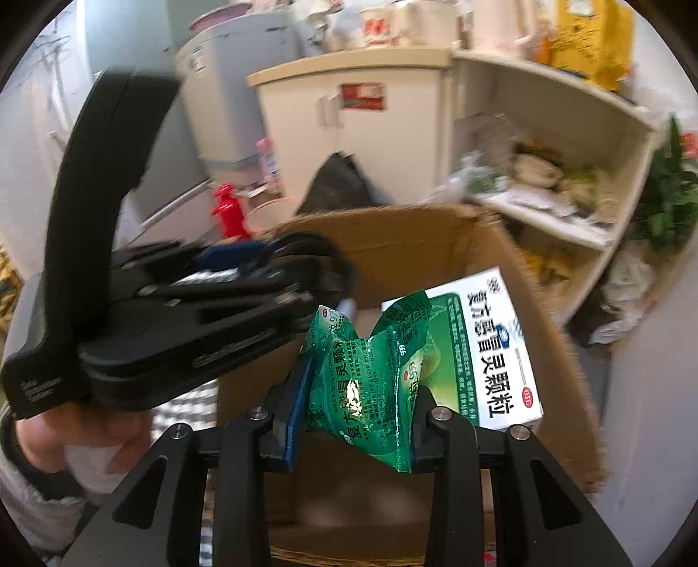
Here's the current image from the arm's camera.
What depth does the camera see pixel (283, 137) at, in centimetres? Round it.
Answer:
About 85 centimetres.
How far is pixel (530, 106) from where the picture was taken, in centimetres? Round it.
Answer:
About 56 centimetres.
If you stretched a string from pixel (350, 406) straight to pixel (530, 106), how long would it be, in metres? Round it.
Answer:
About 1.00 metres.
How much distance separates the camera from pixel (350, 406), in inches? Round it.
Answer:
About 3 inches.
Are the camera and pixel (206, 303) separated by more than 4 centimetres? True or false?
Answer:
True.
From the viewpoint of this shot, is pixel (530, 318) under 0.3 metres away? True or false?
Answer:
True.
